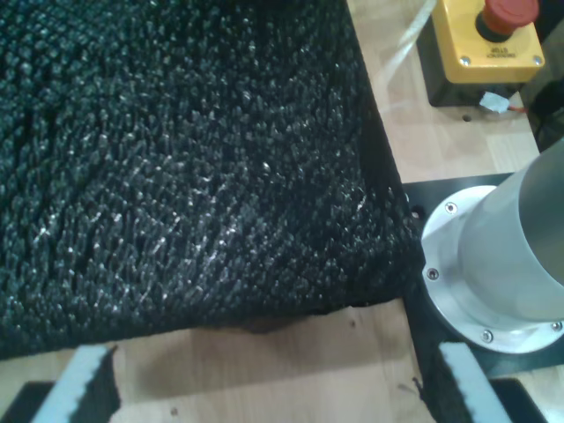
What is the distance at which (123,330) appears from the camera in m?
0.267

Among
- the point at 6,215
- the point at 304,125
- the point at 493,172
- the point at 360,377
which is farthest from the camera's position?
the point at 493,172

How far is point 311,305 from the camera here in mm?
283

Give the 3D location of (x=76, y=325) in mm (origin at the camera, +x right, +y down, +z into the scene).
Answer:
(-100, 53, 263)

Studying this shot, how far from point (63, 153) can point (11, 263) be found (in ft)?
0.213

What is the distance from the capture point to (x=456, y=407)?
0.108 metres

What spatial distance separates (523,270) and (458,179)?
14.0cm

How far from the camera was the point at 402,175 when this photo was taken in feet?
1.379

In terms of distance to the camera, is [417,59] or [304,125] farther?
[417,59]

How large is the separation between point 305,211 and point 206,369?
5.25 inches

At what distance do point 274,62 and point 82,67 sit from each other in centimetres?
11.5

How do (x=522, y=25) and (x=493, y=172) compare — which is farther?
(x=493, y=172)

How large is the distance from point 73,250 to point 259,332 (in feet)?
0.469

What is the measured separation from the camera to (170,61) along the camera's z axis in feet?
1.080

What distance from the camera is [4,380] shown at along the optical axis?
336 millimetres

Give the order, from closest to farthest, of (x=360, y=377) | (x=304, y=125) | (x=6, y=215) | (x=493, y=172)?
1. (x=6, y=215)
2. (x=304, y=125)
3. (x=360, y=377)
4. (x=493, y=172)

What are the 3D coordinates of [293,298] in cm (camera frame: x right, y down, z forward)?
(0.5, 4.3, 28.2)

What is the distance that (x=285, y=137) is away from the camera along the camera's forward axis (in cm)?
31.5

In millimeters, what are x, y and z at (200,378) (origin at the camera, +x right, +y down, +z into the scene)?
(-54, 106, 351)

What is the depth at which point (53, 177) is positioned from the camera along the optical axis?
287mm

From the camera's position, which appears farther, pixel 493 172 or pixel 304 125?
pixel 493 172

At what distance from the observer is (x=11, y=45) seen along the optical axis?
0.321 m

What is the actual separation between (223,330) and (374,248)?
0.419 feet
